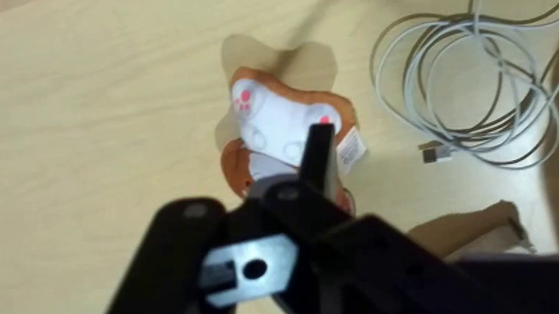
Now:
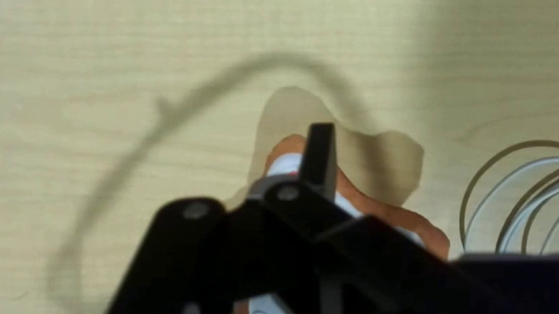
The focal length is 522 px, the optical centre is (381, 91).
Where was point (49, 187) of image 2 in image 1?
[120, 141]
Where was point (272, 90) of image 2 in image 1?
[221, 41]
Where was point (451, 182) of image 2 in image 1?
[357, 63]
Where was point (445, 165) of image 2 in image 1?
[349, 53]
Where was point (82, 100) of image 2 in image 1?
[113, 85]
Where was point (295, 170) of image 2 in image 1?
[244, 89]
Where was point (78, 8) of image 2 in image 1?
[84, 30]
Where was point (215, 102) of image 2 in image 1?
[190, 60]
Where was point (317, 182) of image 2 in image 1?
on the gripper
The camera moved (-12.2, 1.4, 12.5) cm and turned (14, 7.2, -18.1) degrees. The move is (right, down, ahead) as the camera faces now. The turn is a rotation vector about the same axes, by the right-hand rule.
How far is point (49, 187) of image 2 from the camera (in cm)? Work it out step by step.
Match in image 1: (120, 141)
Lens distortion: small
Without the rotation = (120, 141) rotated by (-14, -7.2, 18.1) degrees = (-3, 175)
Parallax in x = -3 - 49 = -52 px
Pixels from centre = -3 - 381 = -384 px
Depth = (focal length * move right - pixels from centre * move ahead) / parallax = (522 * (-12.2) - (-384) * 12.5) / (-52) = (-6368.4 - (-4800)) / (-52) = -1568.4 / (-52) = 30.2 cm
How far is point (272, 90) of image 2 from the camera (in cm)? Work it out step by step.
Match in image 1: (221, 41)
Lens distortion: small
Without the rotation = (221, 41) rotated by (-14, -7.2, 18.1) degrees = (152, 108)
Parallax in x = 152 - 272 = -120 px
Pixels from centre = 152 - 381 = -229 px
Depth = (focal length * move right - pixels from centre * move ahead) / parallax = (522 * (-12.2) - (-229) * 12.5) / (-120) = (-6368.4 - (-2862.5)) / (-120) = -3505.9 / (-120) = 29.2 cm
